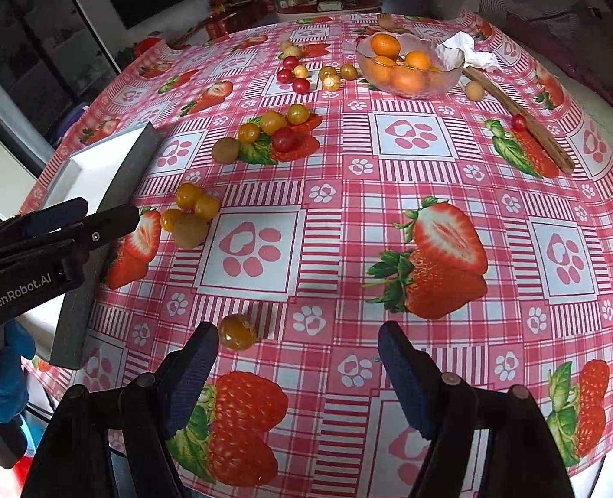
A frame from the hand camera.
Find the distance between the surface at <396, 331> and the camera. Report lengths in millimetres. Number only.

98

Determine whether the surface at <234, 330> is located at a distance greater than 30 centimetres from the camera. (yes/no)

no

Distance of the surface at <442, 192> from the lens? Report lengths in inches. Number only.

7.1

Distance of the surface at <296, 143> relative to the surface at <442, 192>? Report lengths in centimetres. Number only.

12.8

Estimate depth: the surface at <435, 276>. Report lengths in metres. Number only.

0.152

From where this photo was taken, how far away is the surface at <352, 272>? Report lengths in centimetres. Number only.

16.5

